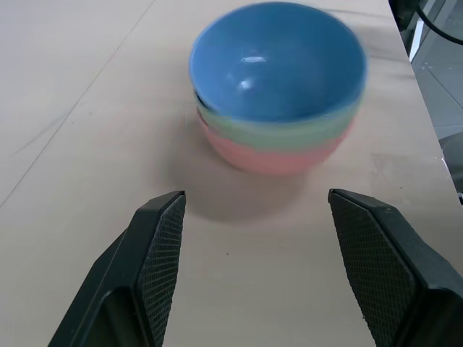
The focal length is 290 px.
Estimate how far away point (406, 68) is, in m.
0.34
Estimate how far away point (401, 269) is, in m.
0.06
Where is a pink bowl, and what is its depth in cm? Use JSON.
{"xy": [248, 158], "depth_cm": 22.1}
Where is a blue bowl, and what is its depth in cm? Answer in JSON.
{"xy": [272, 61], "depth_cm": 27.7}
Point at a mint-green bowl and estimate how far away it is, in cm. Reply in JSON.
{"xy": [314, 128], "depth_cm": 19.4}
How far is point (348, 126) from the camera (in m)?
0.24
